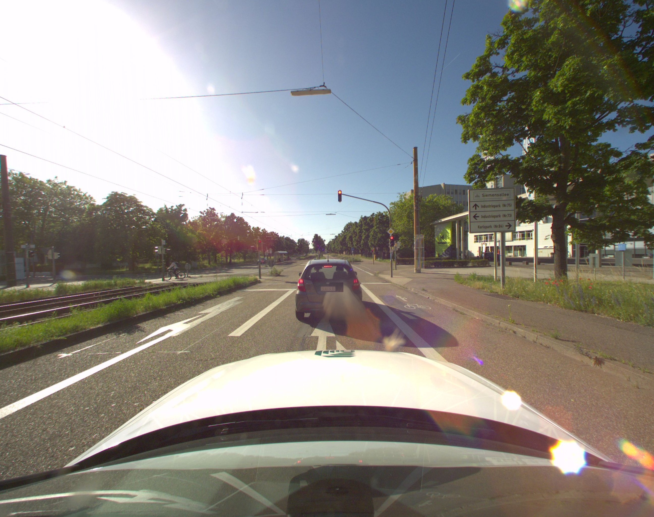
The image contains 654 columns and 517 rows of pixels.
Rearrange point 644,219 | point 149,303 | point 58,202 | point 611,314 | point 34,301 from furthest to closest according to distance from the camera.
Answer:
point 58,202
point 34,301
point 644,219
point 149,303
point 611,314

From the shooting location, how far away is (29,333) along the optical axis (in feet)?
14.5

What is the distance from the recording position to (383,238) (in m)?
52.4

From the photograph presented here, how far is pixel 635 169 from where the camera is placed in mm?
7926

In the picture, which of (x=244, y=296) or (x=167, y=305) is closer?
(x=167, y=305)

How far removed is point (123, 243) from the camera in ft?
117

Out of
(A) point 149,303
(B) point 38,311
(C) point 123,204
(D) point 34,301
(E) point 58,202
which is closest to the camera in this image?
(A) point 149,303

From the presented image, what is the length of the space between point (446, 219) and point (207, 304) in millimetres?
46515

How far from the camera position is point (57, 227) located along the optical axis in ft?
143

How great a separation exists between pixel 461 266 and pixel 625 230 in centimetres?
2273

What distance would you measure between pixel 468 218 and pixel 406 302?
15.3 feet

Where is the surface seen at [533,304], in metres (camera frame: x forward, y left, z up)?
(7.27, -5.98, -1.38)

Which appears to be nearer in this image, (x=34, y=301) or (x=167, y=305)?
(x=167, y=305)

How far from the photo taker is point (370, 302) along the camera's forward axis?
8.46 meters

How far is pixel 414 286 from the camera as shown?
39.6 ft

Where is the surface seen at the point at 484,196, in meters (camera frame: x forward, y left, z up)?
(10.08, -6.30, 2.48)

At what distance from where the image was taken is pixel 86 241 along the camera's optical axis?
35.0 meters

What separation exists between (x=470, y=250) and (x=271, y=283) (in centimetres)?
8073

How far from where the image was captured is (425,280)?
1533cm

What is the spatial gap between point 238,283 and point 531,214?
591 inches

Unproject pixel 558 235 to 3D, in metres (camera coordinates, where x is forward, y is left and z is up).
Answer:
(10.70, -9.91, 0.93)

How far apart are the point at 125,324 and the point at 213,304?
2935 mm

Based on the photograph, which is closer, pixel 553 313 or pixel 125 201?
pixel 553 313
